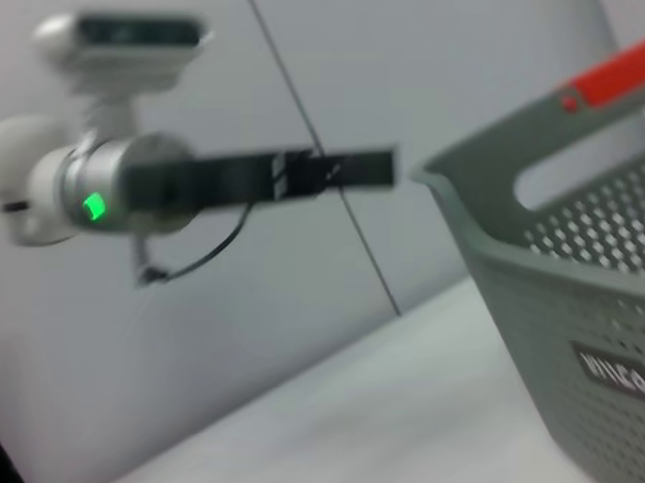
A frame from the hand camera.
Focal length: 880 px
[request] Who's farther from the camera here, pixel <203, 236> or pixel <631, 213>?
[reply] pixel <203, 236>
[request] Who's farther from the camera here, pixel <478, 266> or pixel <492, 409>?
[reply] pixel <492, 409>
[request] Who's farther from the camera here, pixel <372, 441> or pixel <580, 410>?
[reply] pixel <372, 441>
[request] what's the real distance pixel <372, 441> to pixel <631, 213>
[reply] around 0.253 m
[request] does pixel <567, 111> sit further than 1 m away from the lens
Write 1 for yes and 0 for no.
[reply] 0
